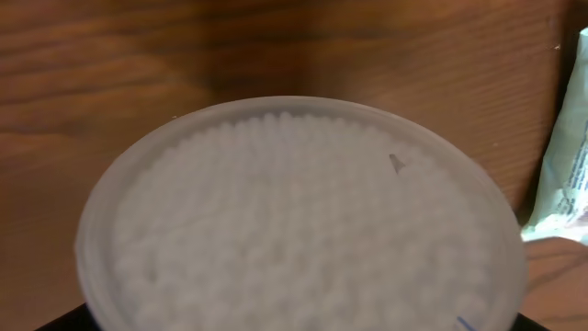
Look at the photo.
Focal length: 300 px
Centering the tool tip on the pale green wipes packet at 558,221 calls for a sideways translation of 6.1 in to the right.
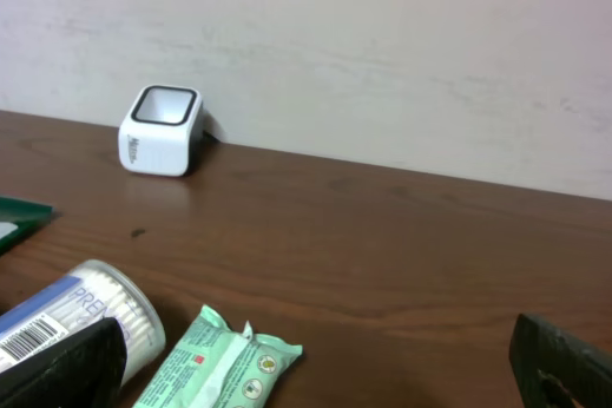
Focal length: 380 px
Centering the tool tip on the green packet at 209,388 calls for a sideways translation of 2.4 in to the left.
